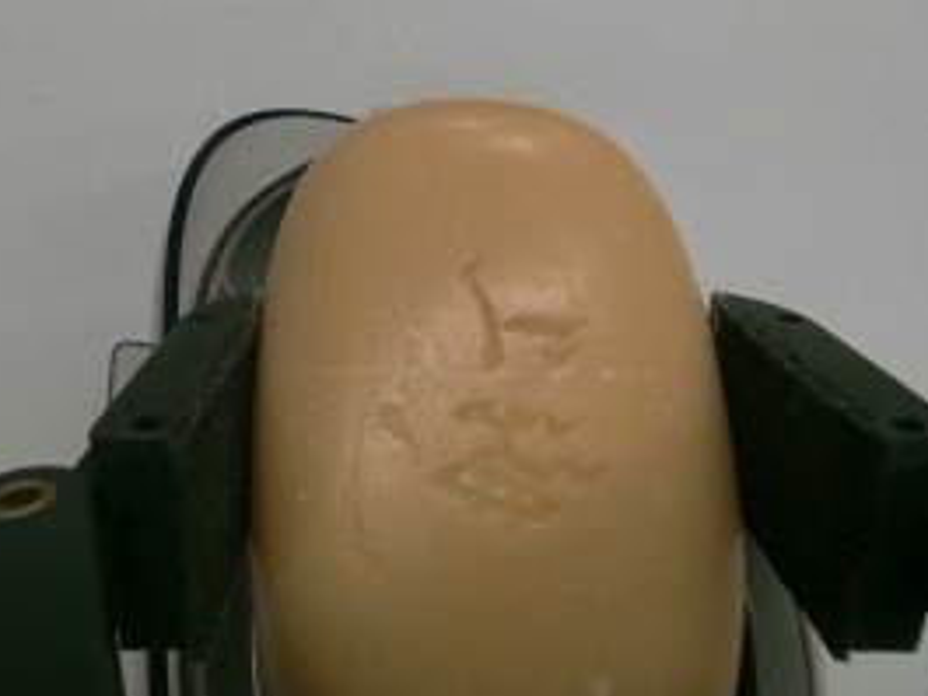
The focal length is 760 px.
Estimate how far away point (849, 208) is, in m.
0.20
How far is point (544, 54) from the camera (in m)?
0.22
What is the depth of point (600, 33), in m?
0.22
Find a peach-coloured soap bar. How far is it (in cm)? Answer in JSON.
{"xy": [495, 522], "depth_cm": 7.4}
